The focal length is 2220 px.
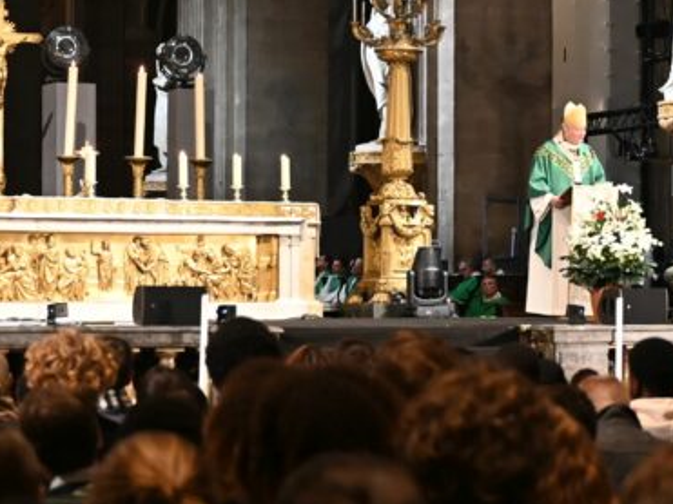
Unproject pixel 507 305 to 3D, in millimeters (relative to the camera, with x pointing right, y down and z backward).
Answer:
(1460, 458, -18979)

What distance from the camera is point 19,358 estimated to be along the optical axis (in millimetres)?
13642

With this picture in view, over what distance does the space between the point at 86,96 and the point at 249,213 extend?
227 inches

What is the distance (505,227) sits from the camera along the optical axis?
20352 mm

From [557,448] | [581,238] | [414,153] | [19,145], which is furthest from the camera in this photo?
[19,145]

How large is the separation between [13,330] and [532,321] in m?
3.37

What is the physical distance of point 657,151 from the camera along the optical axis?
2250cm

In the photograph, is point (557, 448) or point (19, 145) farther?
point (19, 145)

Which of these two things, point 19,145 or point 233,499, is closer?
point 233,499

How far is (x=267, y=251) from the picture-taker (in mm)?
17697

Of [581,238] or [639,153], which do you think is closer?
[581,238]

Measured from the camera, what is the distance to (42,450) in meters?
5.05

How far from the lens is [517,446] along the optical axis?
3.71 meters

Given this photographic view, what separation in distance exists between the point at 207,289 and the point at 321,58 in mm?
8675

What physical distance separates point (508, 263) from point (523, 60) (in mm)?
2065

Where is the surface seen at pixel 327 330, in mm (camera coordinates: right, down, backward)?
(-55, 494, -13946)

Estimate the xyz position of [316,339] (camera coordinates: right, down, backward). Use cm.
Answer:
(-12, 56, -1408)

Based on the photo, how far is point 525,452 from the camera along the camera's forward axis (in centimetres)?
371

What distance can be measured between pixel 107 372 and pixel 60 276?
10.1 meters

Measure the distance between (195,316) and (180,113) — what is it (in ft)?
25.5

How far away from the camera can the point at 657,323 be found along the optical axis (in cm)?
1406

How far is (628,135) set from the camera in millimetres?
23755

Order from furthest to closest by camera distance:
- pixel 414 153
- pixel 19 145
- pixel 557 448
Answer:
pixel 19 145 → pixel 414 153 → pixel 557 448
